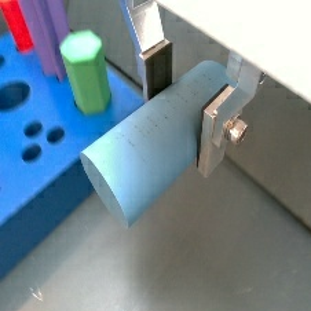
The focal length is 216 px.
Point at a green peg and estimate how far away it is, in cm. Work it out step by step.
Position in the image: (87, 69)
Opposite edges: (68, 76), (106, 68)
Apparent span = √((106 - 68)² + (76 - 68)²) = 39 px
True span ≈ 3.8 cm
Depth = focal length × true span / apparent span = 216 × 3.8 / 39 = 21.0 cm
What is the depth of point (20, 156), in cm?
21.2
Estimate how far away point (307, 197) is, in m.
0.237
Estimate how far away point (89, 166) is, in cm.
10.8
